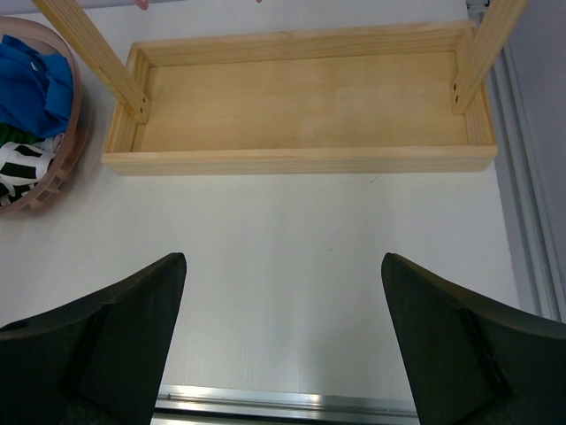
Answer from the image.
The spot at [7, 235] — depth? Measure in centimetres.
Approximately 56.2 centimetres.
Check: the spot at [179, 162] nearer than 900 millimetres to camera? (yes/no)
yes
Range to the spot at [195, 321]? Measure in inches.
Maybe 18.9 inches.
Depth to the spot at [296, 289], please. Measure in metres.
Close to 0.478 metres.
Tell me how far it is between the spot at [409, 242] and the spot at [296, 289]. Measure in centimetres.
Somewhere around 17.0 centimetres.
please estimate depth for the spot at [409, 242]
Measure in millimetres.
Maybe 483 millimetres.
